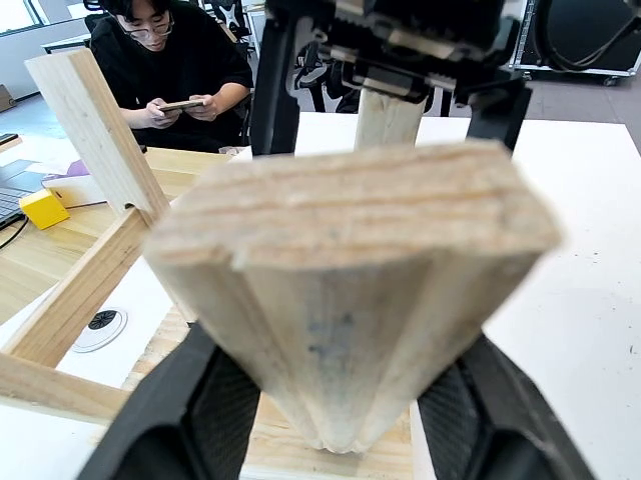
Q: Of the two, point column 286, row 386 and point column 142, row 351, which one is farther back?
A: That's point column 142, row 351.
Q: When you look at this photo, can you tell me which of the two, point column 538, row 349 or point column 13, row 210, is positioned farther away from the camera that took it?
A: Looks like point column 13, row 210.
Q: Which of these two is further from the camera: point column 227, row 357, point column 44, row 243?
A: Point column 44, row 243 is more distant.
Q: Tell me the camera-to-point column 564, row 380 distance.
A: I'd estimate 0.242 metres.
